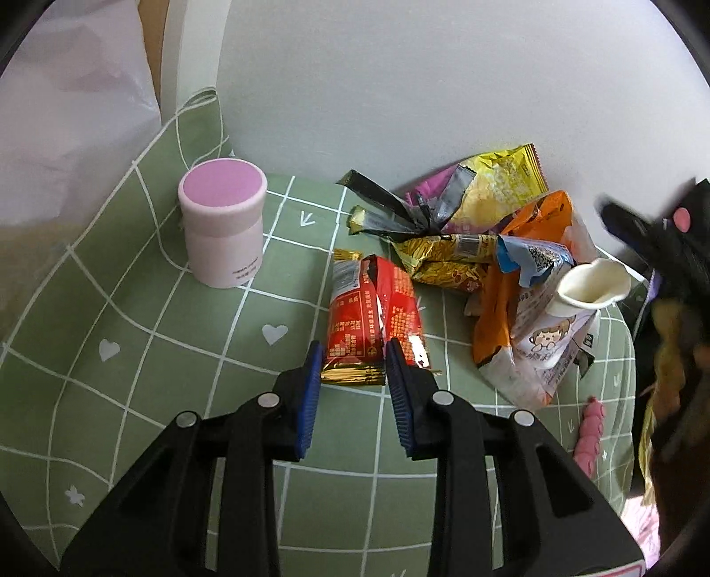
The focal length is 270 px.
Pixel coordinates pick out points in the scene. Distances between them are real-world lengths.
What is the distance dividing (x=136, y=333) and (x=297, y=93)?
8.34 inches

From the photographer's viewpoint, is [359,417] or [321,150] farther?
[321,150]

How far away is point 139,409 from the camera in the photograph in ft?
0.336

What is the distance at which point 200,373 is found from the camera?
129 millimetres

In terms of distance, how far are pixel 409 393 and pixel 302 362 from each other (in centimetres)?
8.6

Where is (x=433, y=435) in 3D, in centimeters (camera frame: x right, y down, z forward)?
(2.3, 4.3, 6.8)

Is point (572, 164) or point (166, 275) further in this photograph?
point (572, 164)

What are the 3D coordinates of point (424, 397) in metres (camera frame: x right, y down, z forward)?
(0.023, 0.036, 0.081)

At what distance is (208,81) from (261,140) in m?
0.079

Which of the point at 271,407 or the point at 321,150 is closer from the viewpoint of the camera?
the point at 271,407

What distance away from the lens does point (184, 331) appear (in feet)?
0.452

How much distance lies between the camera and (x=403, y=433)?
0.076 m

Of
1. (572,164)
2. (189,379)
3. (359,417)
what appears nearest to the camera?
(189,379)

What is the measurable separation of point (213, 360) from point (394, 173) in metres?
0.210

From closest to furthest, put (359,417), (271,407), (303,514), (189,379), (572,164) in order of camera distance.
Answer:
(271,407)
(303,514)
(189,379)
(359,417)
(572,164)

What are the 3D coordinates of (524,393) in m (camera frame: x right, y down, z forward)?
(0.137, 0.085, 0.173)

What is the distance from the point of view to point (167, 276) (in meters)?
0.150

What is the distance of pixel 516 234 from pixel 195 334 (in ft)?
0.736

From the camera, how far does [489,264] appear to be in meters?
0.189

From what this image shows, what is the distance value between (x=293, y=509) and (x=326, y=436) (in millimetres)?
47

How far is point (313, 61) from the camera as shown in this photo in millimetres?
158

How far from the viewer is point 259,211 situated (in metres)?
0.138

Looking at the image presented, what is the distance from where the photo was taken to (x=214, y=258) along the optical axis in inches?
5.66
